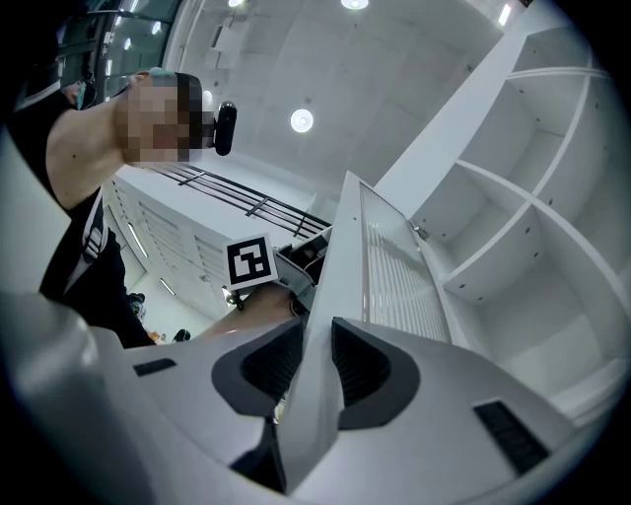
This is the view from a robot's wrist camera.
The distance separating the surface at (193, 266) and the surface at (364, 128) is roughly 18.0 feet.
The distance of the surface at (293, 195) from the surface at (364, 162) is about 6.9 feet.
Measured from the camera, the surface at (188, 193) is 6.2 feet away.
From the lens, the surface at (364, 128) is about 10.0 feet away.
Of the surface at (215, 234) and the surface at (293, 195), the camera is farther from the surface at (293, 195).
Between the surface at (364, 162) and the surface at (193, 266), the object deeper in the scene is the surface at (364, 162).
